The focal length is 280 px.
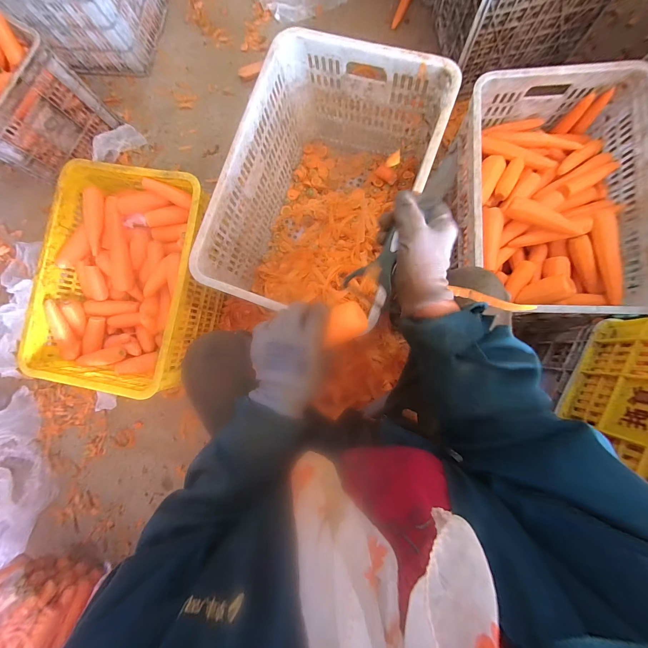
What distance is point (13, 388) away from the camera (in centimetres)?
104.0

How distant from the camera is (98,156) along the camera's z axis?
1034 mm

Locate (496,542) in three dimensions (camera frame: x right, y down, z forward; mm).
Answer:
(118, 150, 189)

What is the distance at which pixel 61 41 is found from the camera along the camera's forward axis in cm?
104.0

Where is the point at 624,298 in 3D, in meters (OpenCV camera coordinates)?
(0.682, -0.058, 0.626)

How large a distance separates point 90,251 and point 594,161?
1303 millimetres

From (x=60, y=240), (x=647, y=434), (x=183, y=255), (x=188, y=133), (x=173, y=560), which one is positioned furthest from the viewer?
(x=188, y=133)

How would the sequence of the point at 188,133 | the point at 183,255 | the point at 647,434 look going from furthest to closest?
the point at 188,133
the point at 183,255
the point at 647,434

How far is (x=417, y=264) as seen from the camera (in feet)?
0.929

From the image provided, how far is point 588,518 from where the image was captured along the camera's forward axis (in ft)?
0.629

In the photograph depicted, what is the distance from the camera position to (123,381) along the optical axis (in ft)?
2.237

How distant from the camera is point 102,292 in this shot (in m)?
0.768

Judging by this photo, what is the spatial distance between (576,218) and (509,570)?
0.758 meters

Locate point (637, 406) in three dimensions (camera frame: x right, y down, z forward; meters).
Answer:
(0.479, 0.127, 0.422)

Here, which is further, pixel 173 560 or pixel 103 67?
pixel 103 67

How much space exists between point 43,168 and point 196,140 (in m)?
0.510

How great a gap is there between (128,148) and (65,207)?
0.507 metres

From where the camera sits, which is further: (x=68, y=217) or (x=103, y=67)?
(x=103, y=67)

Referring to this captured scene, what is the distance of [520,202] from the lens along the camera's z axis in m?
0.635

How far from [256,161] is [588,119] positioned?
874 millimetres

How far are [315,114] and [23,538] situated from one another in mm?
1712

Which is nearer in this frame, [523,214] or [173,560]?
[173,560]

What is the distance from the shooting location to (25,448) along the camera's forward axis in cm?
99.4
